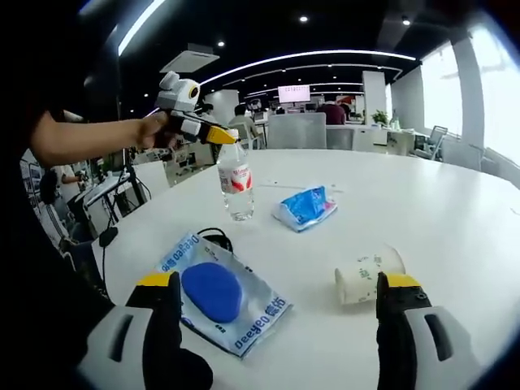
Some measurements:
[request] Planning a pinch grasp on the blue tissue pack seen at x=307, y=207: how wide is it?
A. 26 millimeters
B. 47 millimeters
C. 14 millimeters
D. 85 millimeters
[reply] D
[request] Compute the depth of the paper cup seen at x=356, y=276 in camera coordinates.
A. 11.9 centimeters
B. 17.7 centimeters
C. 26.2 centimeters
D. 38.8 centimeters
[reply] B
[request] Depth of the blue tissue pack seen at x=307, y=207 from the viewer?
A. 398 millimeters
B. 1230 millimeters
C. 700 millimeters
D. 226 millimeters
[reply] A
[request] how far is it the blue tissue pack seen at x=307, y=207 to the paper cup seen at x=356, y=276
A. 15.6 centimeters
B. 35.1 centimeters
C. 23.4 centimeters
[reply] C
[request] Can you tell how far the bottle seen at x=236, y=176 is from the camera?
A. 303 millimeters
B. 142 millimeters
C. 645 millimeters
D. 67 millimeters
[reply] A
